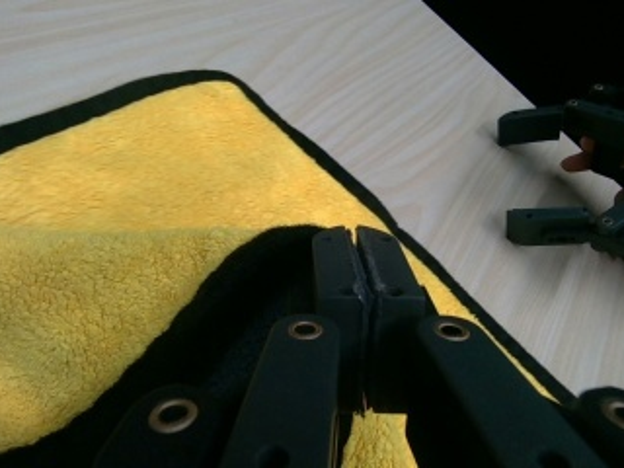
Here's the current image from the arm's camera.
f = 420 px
What's nearer the camera in this picture, the cloth @ column 96, row 195 or the spot at pixel column 190, row 293?
The spot at pixel column 190, row 293 is nearer.
For the log: distance between the cloth @ column 96, row 195 and the spot at pixel column 117, row 51, in m?
Around 0.085 m, point to point.
Tell me the distance between the camera and the spot at pixel column 53, row 213. (Unit: m)
0.148 m from the camera.
